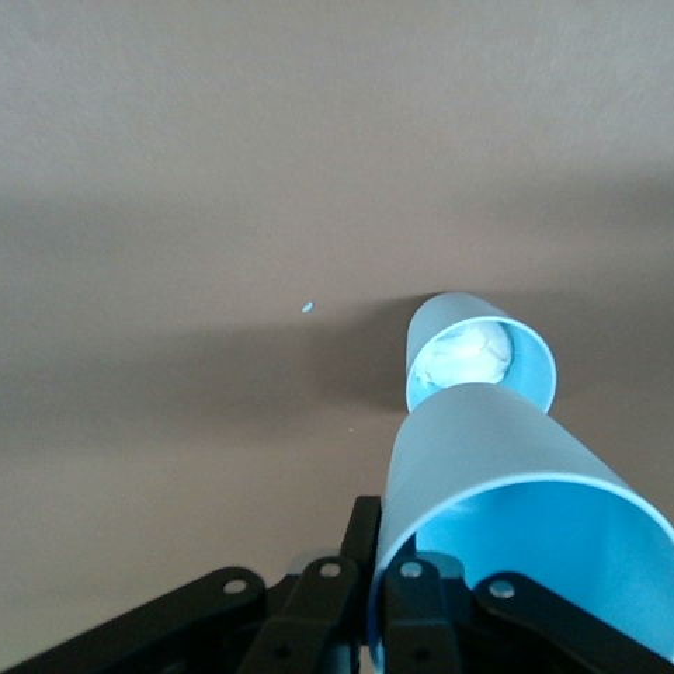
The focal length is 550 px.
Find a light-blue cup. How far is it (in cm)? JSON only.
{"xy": [577, 516], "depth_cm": 17.3}
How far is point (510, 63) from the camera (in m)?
0.297
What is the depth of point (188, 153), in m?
0.292
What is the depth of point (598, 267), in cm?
34.6
